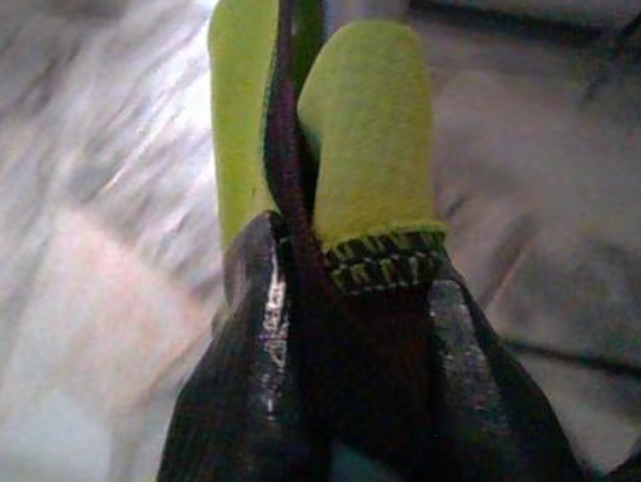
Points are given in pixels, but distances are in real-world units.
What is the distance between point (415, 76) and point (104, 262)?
0.942 metres

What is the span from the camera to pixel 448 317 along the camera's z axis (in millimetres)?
67

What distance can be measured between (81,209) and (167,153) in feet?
0.618

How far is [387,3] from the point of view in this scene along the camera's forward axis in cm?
7.9

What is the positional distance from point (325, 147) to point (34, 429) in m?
0.862

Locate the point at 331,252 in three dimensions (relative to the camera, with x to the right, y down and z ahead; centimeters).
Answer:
(0.1, 0.1, 6.6)

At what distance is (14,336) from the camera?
0.859 meters

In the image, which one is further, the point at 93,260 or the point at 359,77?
the point at 93,260

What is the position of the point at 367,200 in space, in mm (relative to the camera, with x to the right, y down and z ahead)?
(5, -5, 66)

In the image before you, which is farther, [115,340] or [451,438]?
[115,340]

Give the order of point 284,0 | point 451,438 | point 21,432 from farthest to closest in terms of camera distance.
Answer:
point 21,432 > point 284,0 > point 451,438

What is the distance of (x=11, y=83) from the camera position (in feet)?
3.784

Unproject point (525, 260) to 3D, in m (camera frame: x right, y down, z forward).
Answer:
(0.337, 0.032, 1.006)

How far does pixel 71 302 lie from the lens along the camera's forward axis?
0.897m

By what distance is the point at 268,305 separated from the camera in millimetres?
64

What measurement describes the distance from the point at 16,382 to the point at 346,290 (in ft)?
2.933

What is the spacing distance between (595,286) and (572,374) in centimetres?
17.3

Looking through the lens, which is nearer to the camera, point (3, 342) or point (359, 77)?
point (359, 77)

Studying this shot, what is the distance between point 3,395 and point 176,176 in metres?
0.448

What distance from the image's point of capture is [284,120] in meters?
0.077

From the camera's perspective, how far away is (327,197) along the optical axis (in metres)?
0.068

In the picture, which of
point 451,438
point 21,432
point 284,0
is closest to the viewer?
point 451,438

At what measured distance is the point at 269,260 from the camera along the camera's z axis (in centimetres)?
6.7
